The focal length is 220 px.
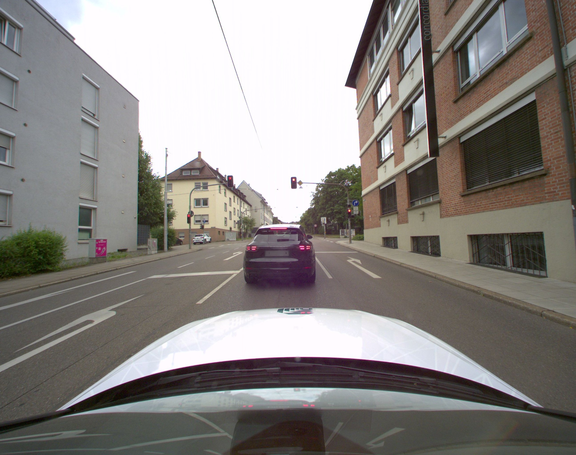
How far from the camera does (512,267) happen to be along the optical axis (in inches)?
260

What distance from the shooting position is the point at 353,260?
9986mm

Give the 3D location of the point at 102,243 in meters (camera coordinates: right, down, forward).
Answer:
(-10.11, 0.92, 11.50)

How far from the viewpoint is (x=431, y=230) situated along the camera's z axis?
10.0 meters

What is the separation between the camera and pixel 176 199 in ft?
124

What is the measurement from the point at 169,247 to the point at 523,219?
69.5 feet

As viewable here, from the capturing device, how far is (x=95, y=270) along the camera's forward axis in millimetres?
9506

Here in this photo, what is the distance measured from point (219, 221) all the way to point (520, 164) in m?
38.8

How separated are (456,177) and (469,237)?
2.35 meters

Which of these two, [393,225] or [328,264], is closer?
[328,264]

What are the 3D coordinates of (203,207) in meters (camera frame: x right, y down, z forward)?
(-15.43, -3.18, 37.68)

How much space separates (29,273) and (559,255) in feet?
56.4

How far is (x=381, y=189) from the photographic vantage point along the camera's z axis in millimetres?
16032

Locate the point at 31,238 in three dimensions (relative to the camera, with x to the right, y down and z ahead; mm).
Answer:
(-10372, 473, 8565)

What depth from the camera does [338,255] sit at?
11810 mm

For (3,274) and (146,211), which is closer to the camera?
(3,274)

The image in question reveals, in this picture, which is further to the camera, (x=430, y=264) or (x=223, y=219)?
(x=223, y=219)

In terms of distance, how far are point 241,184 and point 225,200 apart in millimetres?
27361

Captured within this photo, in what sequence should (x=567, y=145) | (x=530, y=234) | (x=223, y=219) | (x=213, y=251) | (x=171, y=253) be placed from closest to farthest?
(x=567, y=145) → (x=530, y=234) → (x=171, y=253) → (x=213, y=251) → (x=223, y=219)

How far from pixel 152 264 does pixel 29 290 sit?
4786mm

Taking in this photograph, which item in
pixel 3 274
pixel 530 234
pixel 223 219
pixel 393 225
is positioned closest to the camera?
pixel 530 234

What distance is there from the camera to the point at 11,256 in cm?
778

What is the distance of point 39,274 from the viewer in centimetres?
855
